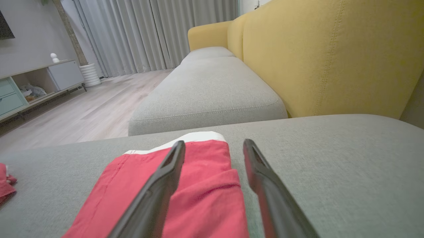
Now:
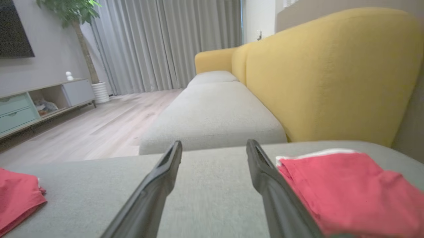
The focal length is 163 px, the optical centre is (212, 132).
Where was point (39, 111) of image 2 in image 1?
[26, 96]
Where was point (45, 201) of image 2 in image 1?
[14, 191]
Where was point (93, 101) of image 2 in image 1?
[83, 84]
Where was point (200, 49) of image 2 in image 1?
[193, 25]
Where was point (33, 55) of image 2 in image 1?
[12, 36]
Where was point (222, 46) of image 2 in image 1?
[217, 21]
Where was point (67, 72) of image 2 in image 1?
[51, 54]
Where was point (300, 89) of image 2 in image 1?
[303, 58]
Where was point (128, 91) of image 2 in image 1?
[120, 73]
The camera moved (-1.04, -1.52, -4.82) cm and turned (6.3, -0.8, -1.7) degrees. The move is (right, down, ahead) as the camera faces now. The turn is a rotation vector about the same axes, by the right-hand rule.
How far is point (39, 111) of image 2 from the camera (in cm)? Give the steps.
In image 1: (26, 96)
Lens distortion: too large to triangulate
Depth by eye ≈ 188.7 cm
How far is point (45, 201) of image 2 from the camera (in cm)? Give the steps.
In image 1: (14, 191)
Lens distortion: too large to triangulate
Depth by eye ≈ 28.1 cm
